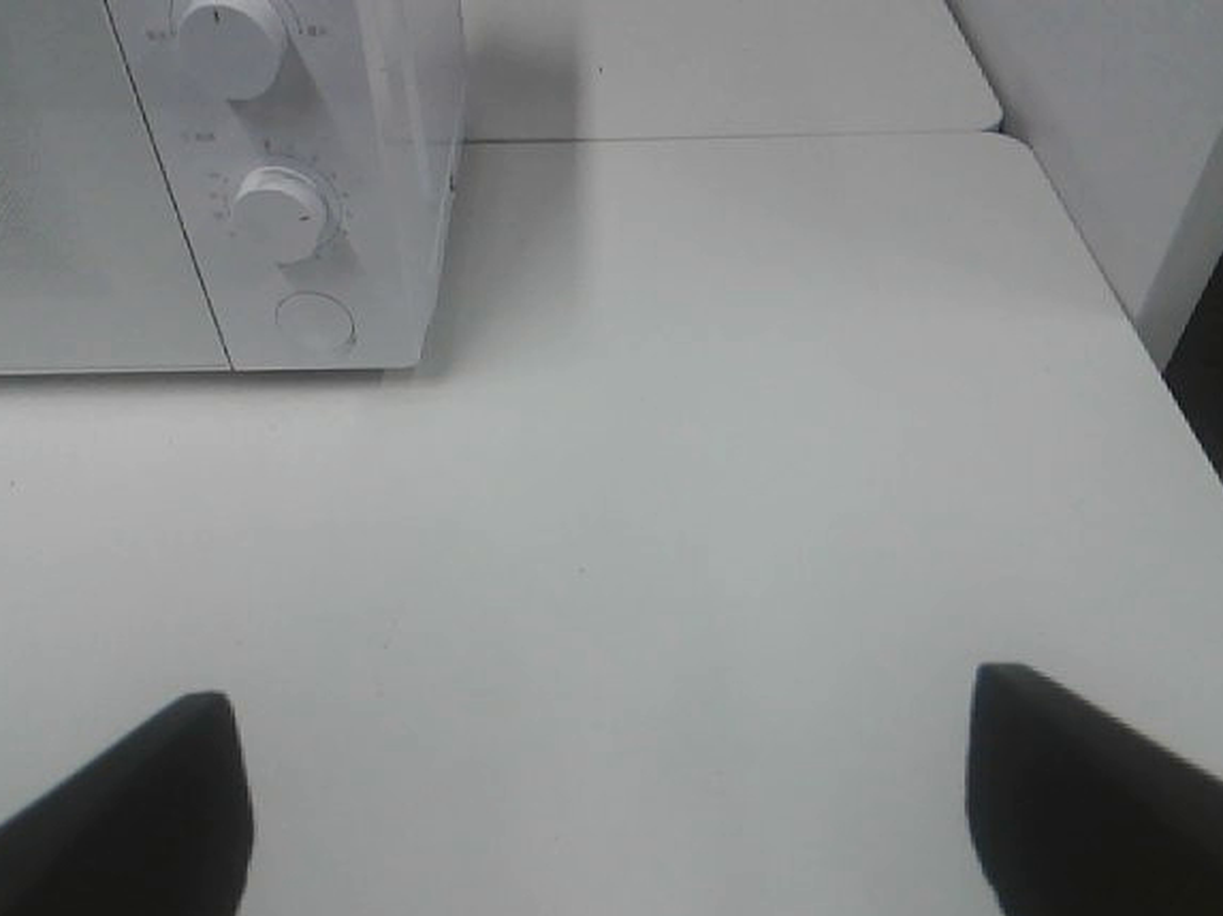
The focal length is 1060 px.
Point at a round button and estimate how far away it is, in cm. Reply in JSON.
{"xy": [312, 319], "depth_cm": 50.2}
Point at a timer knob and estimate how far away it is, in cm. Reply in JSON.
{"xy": [231, 41], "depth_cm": 39.6}
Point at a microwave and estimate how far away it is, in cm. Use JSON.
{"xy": [154, 182], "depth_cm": 45.5}
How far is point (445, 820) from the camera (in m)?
0.38
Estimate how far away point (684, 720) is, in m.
0.41
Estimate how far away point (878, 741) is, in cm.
40.2
